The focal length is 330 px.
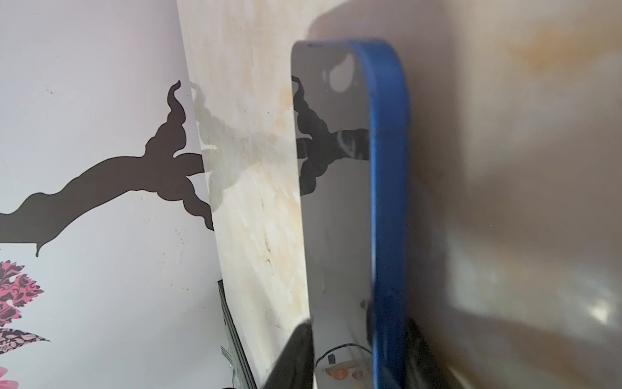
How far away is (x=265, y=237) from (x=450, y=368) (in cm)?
16.7

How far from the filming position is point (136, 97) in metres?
0.494

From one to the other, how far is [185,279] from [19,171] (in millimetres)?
268

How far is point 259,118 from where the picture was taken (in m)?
0.189

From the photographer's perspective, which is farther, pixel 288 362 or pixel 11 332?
pixel 11 332

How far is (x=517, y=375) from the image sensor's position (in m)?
0.066

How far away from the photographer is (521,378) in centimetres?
6.5

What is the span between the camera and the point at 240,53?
19.7 centimetres

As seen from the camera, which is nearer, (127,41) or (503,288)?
(503,288)

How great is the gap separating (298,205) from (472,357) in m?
0.101

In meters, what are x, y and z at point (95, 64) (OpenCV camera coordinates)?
(-0.283, -0.165, 0.462)

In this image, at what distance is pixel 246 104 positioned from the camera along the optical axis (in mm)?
207

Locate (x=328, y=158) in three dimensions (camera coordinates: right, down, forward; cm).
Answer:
(0.5, -1.0, 9.1)

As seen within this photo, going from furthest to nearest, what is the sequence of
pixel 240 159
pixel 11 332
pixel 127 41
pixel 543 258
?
pixel 11 332 > pixel 127 41 > pixel 240 159 > pixel 543 258

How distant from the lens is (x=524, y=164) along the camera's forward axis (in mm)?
52

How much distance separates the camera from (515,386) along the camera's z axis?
6.7cm

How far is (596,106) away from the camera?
0.131 ft

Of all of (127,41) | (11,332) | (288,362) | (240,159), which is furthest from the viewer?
(11,332)

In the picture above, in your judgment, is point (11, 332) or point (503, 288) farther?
point (11, 332)

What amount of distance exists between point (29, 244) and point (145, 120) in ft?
0.686

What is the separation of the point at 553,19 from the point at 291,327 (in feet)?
0.707

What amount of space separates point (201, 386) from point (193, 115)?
48.1cm

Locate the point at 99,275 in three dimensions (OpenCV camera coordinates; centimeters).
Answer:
(-30.8, 10.7, 55.7)
